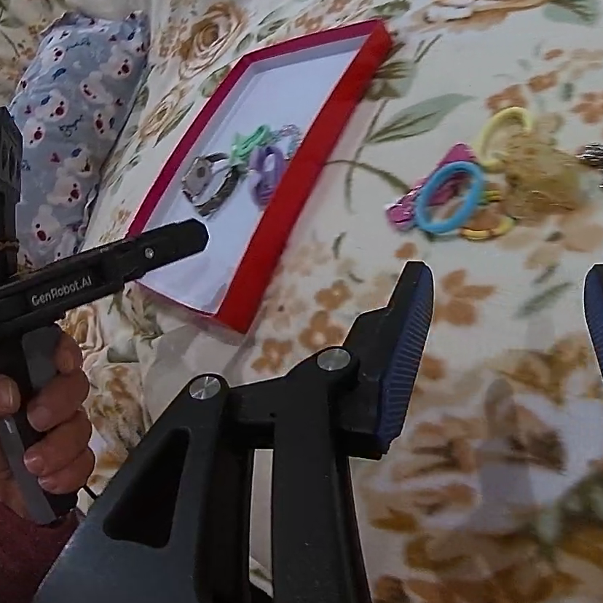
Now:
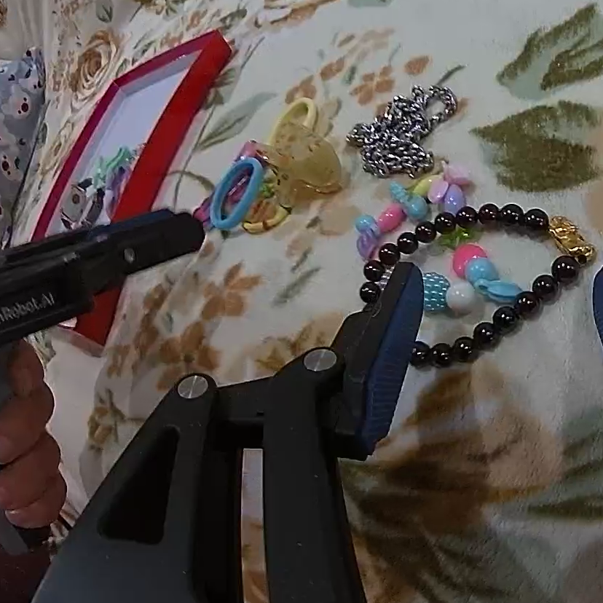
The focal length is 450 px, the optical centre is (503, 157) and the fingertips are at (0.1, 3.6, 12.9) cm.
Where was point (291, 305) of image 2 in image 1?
[539, 318]
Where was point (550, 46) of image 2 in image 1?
out of view
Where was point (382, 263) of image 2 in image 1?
out of view
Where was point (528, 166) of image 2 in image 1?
out of view
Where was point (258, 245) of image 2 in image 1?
[484, 254]
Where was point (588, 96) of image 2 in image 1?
out of view
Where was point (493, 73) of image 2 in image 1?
out of view
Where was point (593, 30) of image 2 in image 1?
out of view
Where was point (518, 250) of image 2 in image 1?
out of view
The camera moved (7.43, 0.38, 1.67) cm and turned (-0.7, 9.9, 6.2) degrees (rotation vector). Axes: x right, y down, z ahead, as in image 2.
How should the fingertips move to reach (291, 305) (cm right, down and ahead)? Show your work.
Match in image 1: (539, 318)
Lens distortion: too large to triangulate
Depth by eye ≈ 15.4 cm
Right of the camera ≈ -8.2 cm
Down from the camera ≈ 5.7 cm
From the fingertips = (right, down, depth) − fingertips = (-8.2, 5.7, 15.4) − (0.1, 3.6, 12.9) = (-8.3, 2.1, 2.5) cm
Between the fingers? no
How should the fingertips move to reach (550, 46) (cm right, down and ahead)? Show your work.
Match in image 1: out of view, so can't triangulate
Depth by eye ≈ 19.9 cm
Right of the camera ≈ 2.2 cm
Down from the camera ≈ -5.1 cm
From the fingertips = (right, down, depth) − fingertips = (2.2, -5.1, 19.9) − (0.1, 3.6, 12.9) = (2.1, -8.7, 7.0) cm
Between the fingers? no
